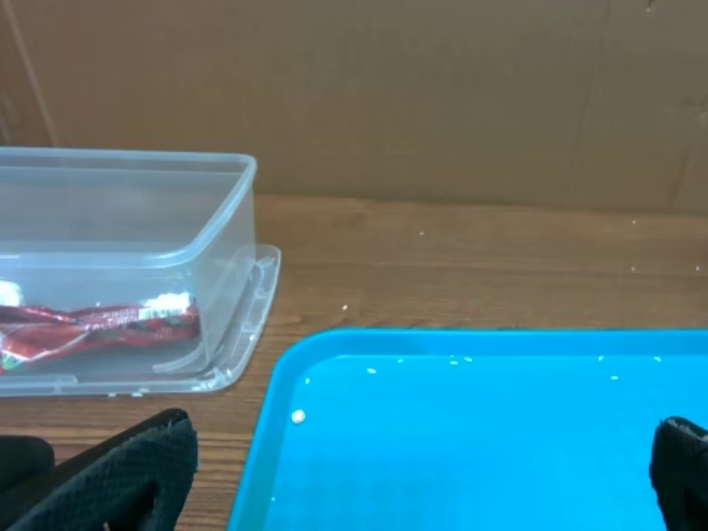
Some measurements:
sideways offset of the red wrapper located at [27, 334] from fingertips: 26 centimetres to the left
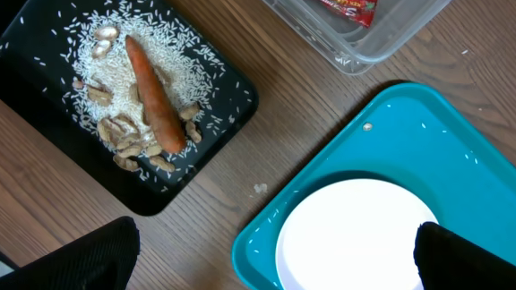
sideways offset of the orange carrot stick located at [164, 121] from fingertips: 12 centimetres to the left
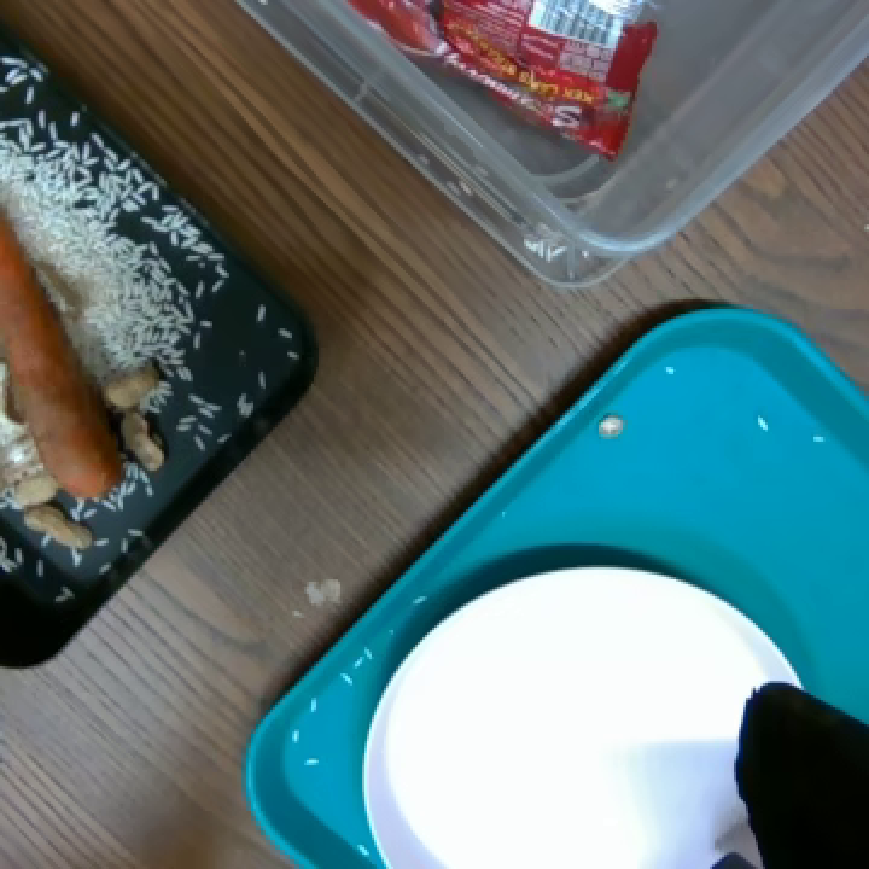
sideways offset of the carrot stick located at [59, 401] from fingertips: 12 centimetres to the left
